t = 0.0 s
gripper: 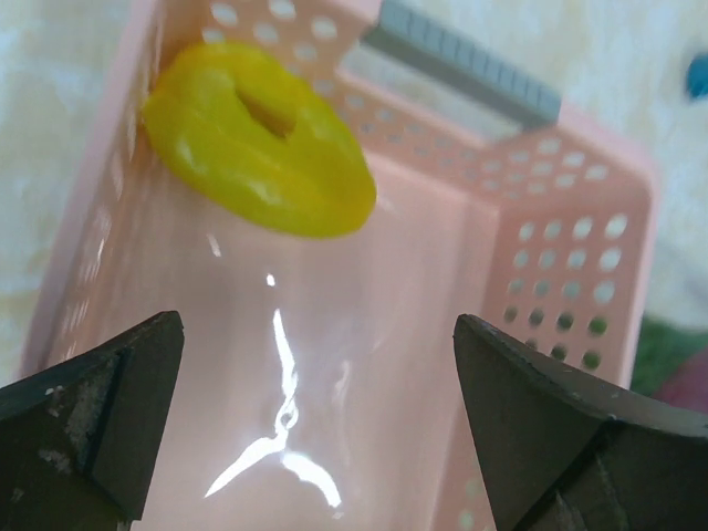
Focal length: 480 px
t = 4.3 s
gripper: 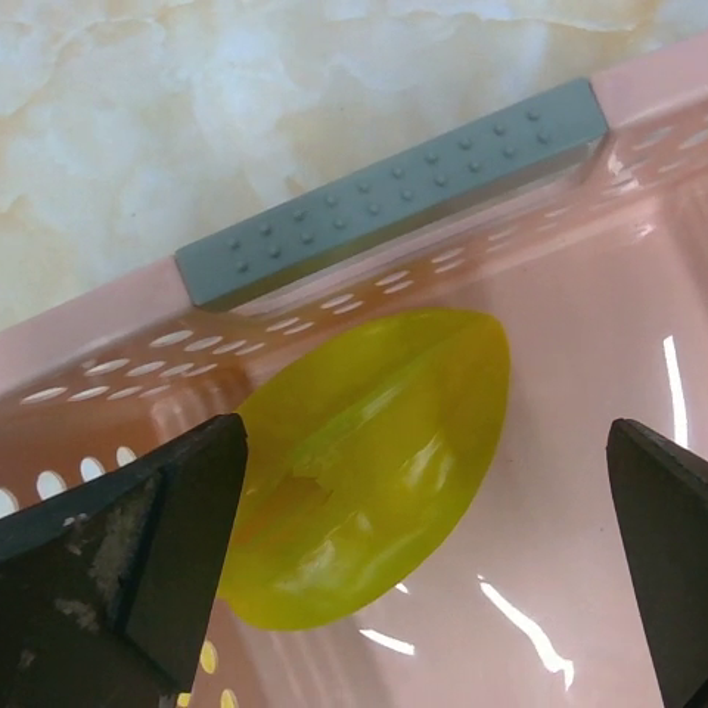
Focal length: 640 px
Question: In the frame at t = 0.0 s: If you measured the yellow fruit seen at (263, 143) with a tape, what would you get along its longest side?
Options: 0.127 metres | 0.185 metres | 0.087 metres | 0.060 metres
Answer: 0.087 metres

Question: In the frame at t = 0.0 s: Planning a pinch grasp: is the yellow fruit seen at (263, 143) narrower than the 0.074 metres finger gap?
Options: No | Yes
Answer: Yes

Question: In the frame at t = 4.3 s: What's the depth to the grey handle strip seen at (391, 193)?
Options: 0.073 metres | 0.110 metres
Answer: 0.110 metres

